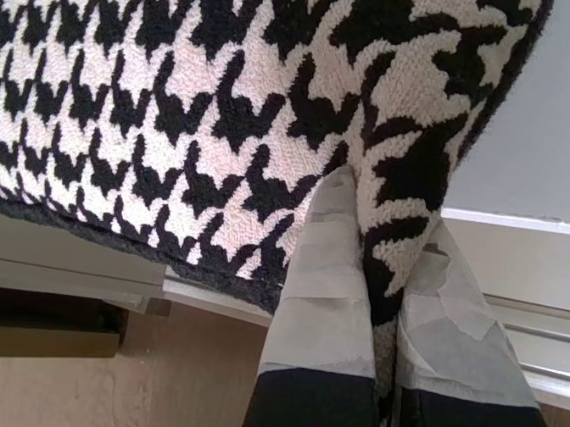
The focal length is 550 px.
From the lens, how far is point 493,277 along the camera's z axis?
1.947 ft

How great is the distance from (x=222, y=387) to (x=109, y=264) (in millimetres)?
275

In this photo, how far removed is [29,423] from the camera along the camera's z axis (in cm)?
111.2

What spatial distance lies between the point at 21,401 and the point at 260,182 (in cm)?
113.0

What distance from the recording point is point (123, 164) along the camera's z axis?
26.1 centimetres

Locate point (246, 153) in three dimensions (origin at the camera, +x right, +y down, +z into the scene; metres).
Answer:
(-0.016, -0.024, 0.226)

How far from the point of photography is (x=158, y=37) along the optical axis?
240 millimetres

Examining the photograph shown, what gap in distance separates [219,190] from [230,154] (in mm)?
16

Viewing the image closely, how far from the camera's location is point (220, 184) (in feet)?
0.769

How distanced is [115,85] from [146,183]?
46mm

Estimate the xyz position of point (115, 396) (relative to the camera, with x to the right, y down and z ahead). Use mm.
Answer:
(-304, 332, 994)

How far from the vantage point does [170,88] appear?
243 millimetres

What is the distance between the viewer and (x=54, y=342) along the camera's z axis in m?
0.924

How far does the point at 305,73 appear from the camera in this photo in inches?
8.06

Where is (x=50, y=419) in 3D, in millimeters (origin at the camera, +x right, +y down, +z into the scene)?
(-457, 404, 1080)

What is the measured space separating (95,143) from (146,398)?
793 millimetres

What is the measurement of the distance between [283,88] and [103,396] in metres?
0.949

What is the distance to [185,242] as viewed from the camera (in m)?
0.247
